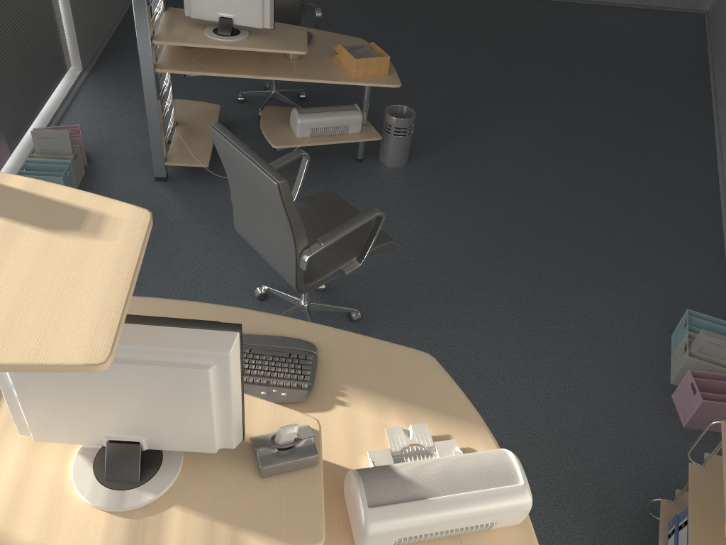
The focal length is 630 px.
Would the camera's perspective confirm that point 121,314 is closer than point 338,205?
Yes

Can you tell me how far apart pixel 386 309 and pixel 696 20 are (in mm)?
6981

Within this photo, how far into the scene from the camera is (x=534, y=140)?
4912mm

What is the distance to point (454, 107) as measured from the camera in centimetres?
522

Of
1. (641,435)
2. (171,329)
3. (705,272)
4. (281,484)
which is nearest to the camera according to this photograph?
(171,329)

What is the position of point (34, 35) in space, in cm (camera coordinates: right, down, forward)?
(-216, -156, 414)

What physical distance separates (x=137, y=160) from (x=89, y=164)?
29 cm

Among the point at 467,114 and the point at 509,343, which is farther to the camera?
the point at 467,114

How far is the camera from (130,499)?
1393 millimetres

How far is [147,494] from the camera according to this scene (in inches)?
55.3

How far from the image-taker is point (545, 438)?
2.75 meters

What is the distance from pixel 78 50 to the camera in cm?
482

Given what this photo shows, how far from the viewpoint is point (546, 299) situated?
3.46 m

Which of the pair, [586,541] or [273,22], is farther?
[273,22]

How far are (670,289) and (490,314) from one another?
116cm

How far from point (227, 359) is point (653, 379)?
8.24 ft

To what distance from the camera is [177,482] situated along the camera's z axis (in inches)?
57.0

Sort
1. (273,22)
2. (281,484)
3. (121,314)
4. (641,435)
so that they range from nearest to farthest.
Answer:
(121,314) < (281,484) < (641,435) < (273,22)

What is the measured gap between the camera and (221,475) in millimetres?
1472

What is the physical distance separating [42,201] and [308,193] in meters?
2.81

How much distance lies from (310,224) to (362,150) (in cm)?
161

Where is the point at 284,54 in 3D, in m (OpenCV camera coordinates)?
(-0.48, -1.33, 3.83)

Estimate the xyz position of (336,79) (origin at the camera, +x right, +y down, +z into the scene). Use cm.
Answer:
(-15, -111, 362)
